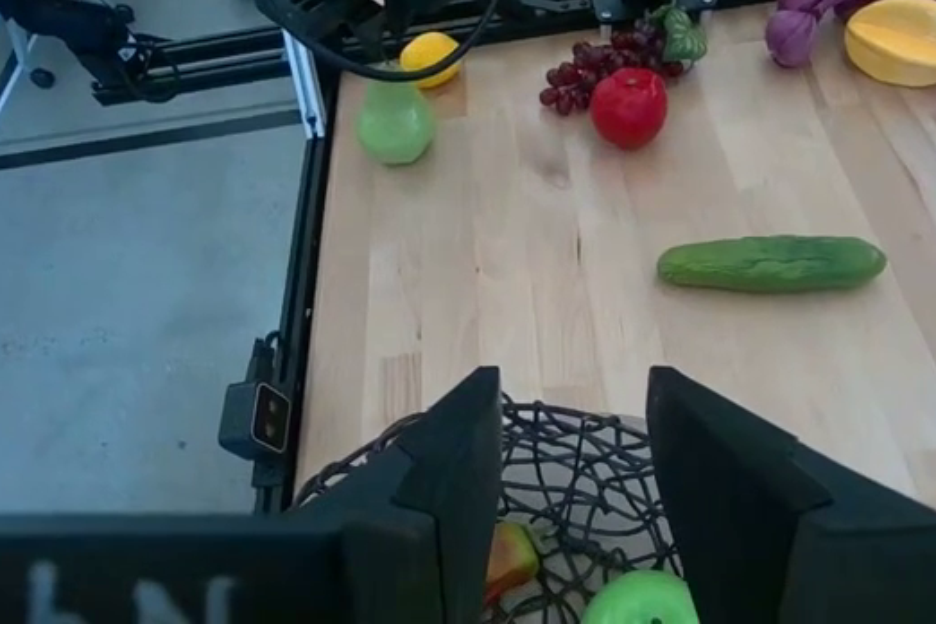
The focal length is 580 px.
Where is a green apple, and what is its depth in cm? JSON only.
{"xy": [644, 598], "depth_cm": 29.9}
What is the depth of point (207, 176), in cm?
177.3
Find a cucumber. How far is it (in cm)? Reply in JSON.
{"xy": [755, 264], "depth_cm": 43.5}
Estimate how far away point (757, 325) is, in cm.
44.5
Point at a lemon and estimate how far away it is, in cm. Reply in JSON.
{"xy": [433, 43], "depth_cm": 59.2}
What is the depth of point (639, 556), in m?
0.376
